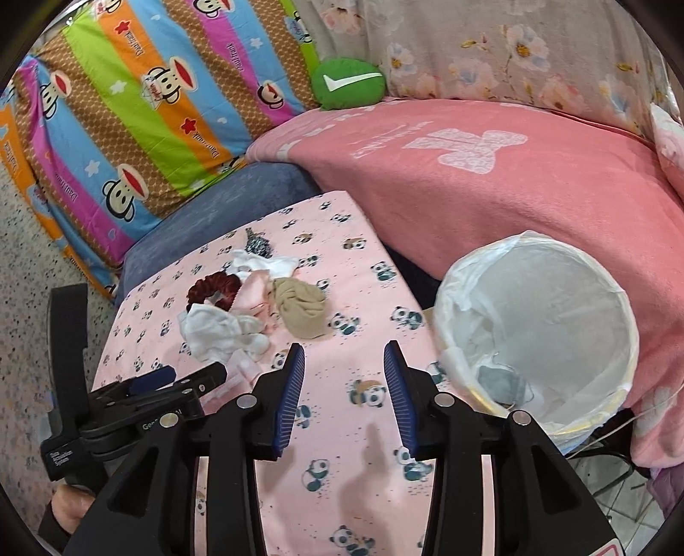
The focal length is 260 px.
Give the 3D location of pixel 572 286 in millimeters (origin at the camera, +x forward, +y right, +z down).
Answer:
(261, 310, -2)

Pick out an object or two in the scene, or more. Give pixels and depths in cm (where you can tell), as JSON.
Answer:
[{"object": "rainbow-striped monkey pillow", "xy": [150, 107], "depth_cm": 59.0}, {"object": "green cushion", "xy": [349, 84], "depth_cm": 95.3}, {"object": "bin", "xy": [535, 325], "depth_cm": 34.8}, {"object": "grey floral sheet", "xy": [492, 47]}, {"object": "blanket", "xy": [513, 184], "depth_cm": 32.3}]

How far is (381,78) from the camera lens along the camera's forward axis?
949mm

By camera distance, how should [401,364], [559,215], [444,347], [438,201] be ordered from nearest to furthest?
[401,364] → [444,347] → [559,215] → [438,201]

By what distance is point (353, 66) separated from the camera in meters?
0.931

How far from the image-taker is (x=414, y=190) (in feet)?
1.492

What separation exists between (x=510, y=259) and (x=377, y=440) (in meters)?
0.266

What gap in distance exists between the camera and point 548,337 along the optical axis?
328 mm

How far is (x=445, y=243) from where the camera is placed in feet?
1.512

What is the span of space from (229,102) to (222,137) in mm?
157

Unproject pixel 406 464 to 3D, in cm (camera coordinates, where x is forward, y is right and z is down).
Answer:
(17.7, 5.1, 14.3)

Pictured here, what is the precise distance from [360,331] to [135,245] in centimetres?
100.6

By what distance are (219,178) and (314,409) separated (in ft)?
3.480

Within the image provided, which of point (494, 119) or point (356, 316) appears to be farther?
point (494, 119)

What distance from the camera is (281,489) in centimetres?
18.4

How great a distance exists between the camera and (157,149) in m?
0.703

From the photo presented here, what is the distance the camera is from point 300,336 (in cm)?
28.6

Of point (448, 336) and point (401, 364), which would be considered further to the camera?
point (448, 336)
